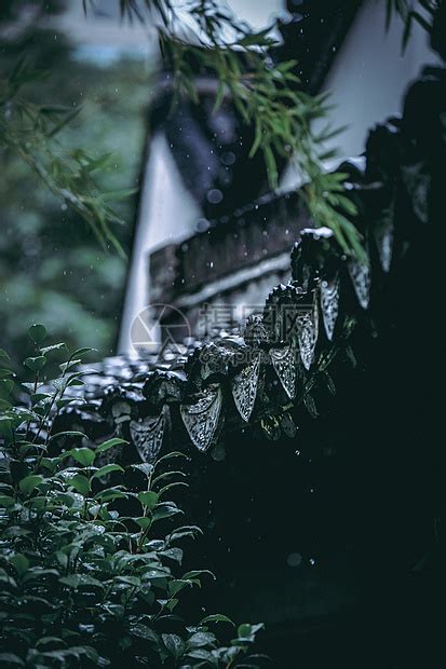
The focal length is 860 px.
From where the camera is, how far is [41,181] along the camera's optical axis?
9.77 feet

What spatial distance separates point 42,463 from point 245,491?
1.46 m

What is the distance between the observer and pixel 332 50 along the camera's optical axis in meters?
6.72

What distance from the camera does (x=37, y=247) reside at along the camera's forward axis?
1525 cm

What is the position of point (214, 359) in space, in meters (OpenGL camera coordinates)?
(-0.03, -0.10, -3.39)

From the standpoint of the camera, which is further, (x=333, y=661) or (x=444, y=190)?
(x=333, y=661)

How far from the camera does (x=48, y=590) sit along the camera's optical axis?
109 inches

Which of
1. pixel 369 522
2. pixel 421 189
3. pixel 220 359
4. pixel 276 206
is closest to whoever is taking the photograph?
pixel 421 189

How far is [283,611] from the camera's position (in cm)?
454

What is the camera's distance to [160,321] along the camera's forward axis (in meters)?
8.29

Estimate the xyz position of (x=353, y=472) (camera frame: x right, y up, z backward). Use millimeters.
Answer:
(624, -657, -4125)

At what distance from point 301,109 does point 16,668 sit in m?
1.87

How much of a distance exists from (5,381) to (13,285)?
1183 centimetres

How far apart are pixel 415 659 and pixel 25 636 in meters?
2.13

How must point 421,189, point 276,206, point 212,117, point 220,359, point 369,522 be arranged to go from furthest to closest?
point 212,117
point 276,206
point 369,522
point 220,359
point 421,189

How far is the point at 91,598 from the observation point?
111 inches

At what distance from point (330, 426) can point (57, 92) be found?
12.9 metres

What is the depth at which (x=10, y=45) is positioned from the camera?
324 centimetres

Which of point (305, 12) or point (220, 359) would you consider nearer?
point (220, 359)

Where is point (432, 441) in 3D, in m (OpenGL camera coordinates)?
(0.84, -0.43, -3.45)

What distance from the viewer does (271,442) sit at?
3.81m

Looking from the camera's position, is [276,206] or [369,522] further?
[276,206]

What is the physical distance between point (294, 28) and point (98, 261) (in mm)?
8708
